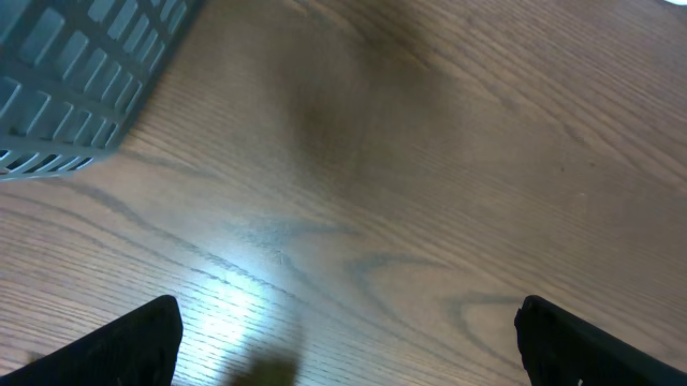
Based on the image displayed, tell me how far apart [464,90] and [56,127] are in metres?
0.344

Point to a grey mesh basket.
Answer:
[74, 87]

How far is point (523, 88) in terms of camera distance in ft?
1.239

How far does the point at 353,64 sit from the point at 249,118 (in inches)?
4.58

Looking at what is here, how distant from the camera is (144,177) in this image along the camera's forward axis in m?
0.318

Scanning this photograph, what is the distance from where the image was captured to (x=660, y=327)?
399 mm

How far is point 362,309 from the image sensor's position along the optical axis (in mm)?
347

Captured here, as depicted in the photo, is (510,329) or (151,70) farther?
(510,329)

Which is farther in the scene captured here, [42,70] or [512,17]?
[512,17]

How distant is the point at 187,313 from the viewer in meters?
0.322

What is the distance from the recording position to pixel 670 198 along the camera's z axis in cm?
40.4

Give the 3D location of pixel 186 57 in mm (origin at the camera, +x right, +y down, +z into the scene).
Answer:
(-150, -128, 324)

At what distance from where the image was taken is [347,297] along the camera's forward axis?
1.131 feet

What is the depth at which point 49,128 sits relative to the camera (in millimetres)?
194

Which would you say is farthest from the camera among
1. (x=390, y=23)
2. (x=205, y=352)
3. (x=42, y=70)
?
(x=390, y=23)

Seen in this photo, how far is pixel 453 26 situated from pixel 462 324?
12.37 inches

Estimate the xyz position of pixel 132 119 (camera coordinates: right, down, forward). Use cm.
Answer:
(-18.9, -6.6, 30.5)

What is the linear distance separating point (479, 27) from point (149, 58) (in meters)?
0.321
